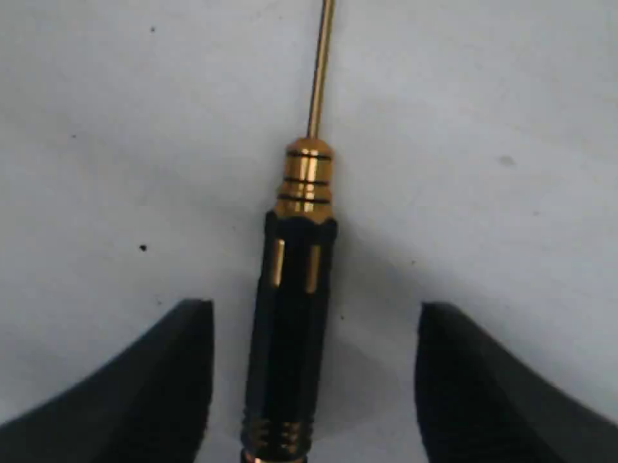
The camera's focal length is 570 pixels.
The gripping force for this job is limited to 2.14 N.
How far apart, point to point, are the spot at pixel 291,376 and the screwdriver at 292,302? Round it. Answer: 2 centimetres
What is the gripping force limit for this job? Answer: The gripping force limit is 2.14 N.
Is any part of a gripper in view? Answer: Yes, two dark gripper fingers show near the bottom of the photo.
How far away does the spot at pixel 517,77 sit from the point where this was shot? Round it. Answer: 15 centimetres
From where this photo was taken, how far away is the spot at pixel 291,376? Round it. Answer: 14 centimetres
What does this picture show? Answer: A slim tool with a black and gold handle and a thin gold shaft lies on a pale surface, with two blurry dark gripper fingers at the bottom corners.
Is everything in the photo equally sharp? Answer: No, the dark shapes in the lower corners are much blurrier than the middle of the photo.
